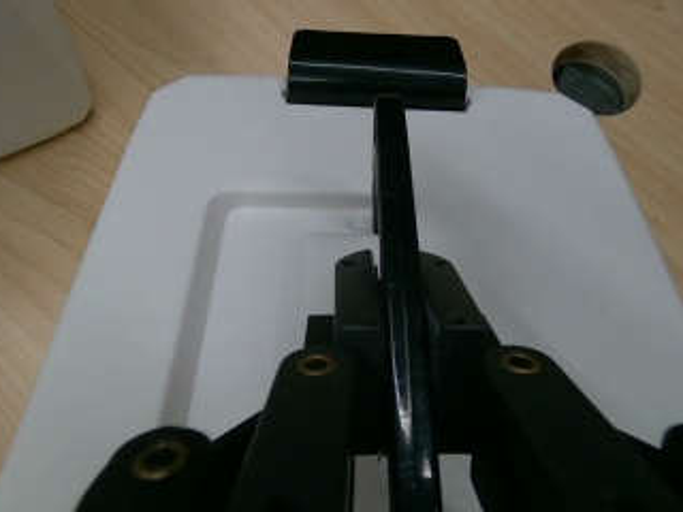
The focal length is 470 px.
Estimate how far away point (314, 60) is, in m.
0.17
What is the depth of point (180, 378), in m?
0.13
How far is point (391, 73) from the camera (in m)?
0.17
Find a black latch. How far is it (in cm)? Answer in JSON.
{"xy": [376, 65], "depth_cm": 17.4}
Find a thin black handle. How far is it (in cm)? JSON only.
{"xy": [391, 180], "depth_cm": 9.5}
